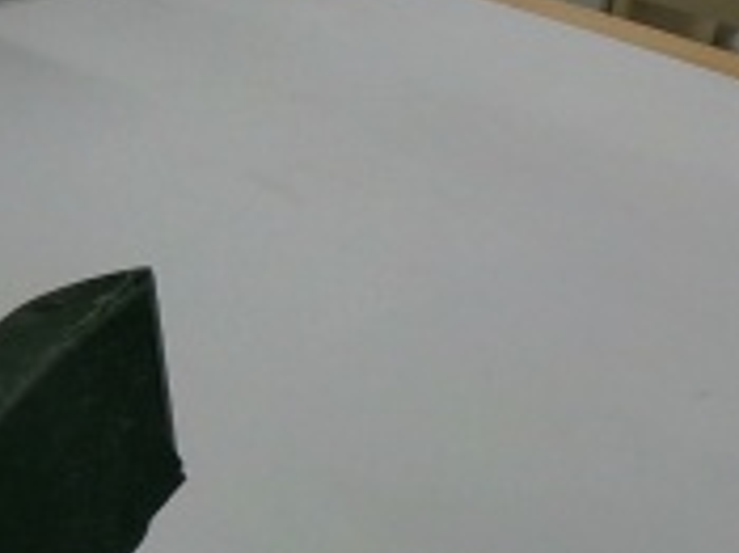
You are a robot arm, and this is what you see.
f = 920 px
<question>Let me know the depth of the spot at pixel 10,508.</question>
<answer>I'd say 73 mm.</answer>
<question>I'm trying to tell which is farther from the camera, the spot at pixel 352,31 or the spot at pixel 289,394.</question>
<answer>Farther: the spot at pixel 352,31</answer>
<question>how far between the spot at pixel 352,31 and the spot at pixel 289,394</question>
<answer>That's roughly 241 mm.</answer>
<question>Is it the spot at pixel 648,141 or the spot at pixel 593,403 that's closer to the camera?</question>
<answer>The spot at pixel 593,403, by the look of it.</answer>
